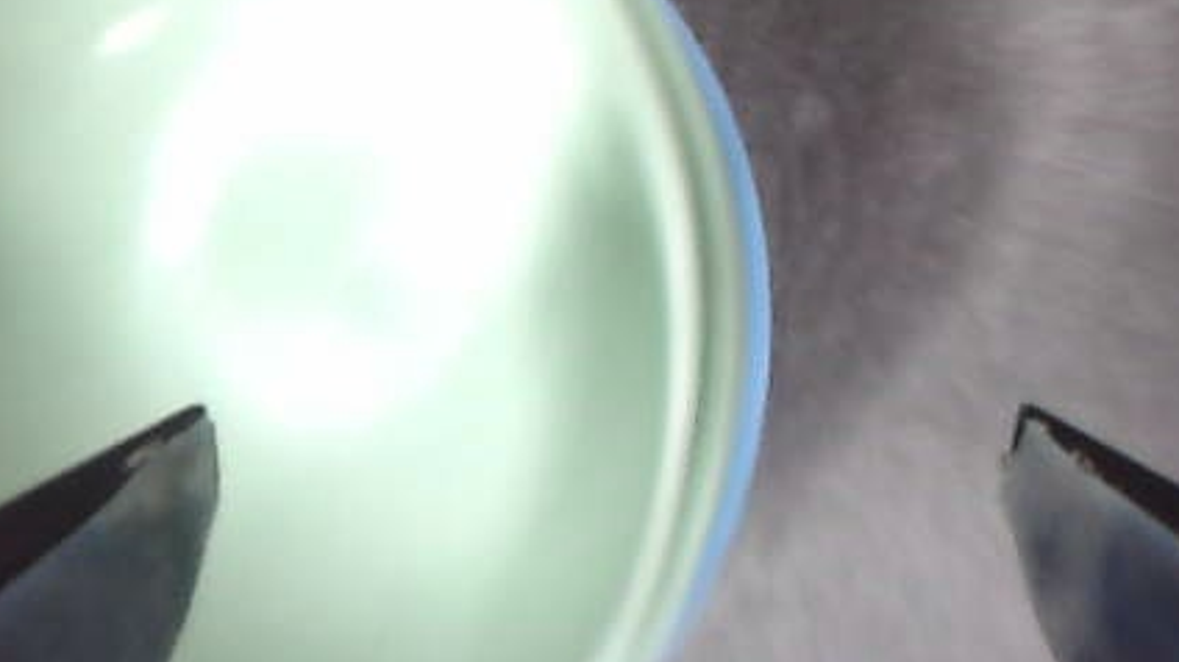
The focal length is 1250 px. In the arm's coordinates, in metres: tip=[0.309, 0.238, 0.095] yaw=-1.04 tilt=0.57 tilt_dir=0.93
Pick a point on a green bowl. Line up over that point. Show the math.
Green bowl: pixel (171, 62)
Spot straight below the gripper: (672, 428)
Gap right in the picture ≈ -0.085 m
Gap up in the picture ≈ 0.057 m
Picture right, in the arm's axes = (cos(yaw), sin(yaw)) = (cos(-1.04), sin(-1.04)) = (0.506, -0.862)
Picture up, in the arm's axes = (-sin(yaw), cos(yaw)) = (0.862, 0.506)
Move = gap right × picture right + gap up × picture up = -0.085 × (0.506, -0.862) + 0.057 × (0.862, 0.506) = (0.006, 0.102) m
Goal = tip + move = (0.309, 0.238) + (0.006, 0.102) = (0.315, 0.340) m
Distance to move = √(0.006² + 0.102²) = 0.102 m
Lined up before moving (within 0.02 m)? 0.102 ≥ 0.02, so no
